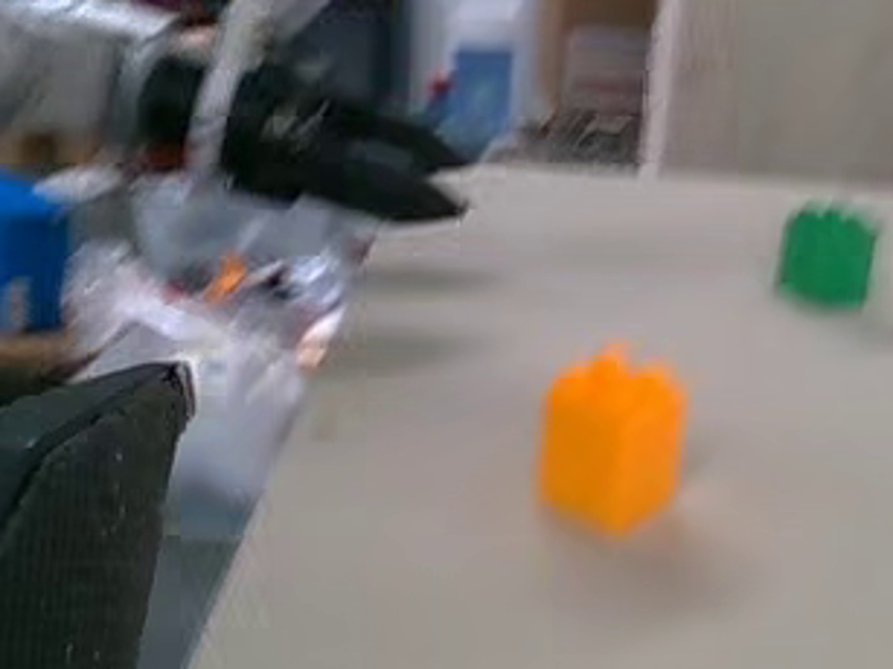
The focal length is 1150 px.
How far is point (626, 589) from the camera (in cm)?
31.4
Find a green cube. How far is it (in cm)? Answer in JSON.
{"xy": [827, 254], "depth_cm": 54.0}
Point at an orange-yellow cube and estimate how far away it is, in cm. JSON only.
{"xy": [612, 437], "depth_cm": 32.5}
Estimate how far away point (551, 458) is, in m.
0.347
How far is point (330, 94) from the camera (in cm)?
50.9
